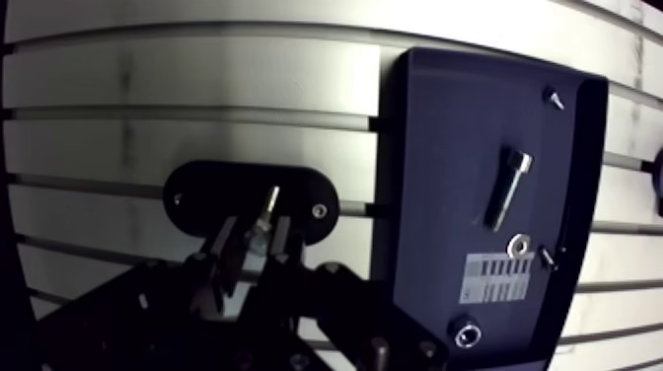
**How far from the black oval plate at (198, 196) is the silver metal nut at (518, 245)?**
19.8 cm

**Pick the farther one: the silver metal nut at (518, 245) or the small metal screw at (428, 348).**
the silver metal nut

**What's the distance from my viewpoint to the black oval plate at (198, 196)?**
20.7 cm

